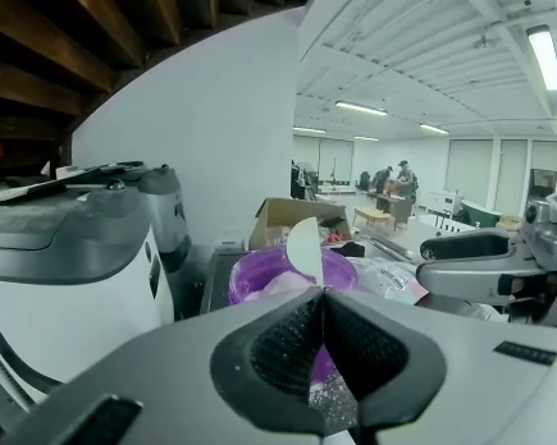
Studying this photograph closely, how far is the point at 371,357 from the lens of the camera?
6.9 centimetres

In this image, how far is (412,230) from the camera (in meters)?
2.829

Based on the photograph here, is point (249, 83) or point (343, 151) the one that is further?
point (343, 151)

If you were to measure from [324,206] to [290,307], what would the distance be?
1159 mm

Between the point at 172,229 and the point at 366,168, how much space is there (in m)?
4.786

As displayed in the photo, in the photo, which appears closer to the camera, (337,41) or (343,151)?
(337,41)

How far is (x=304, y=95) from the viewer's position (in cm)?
348.8

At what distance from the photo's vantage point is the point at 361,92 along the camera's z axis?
9.309 feet

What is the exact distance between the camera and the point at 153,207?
0.893 meters

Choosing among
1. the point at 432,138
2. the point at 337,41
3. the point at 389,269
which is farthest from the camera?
the point at 432,138

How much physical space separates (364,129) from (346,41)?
10.347ft

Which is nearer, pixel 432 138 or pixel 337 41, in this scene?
pixel 337 41

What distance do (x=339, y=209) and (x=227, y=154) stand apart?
91.1cm

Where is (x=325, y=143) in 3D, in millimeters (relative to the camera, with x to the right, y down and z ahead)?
(1190, -2040, 4632)

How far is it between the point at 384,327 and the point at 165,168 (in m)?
1.206

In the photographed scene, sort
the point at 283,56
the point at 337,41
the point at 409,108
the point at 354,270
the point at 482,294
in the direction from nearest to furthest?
the point at 482,294, the point at 354,270, the point at 283,56, the point at 337,41, the point at 409,108

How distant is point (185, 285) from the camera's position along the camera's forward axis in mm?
1184

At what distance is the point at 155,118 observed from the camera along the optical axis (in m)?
1.176

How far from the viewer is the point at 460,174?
3655mm

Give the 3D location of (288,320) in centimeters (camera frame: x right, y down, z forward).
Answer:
(0.3, 4.3, 8.4)

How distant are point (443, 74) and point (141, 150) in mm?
3525

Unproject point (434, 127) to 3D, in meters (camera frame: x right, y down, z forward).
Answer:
(3.774, -2.279, 3.397)

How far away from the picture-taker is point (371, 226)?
3890mm
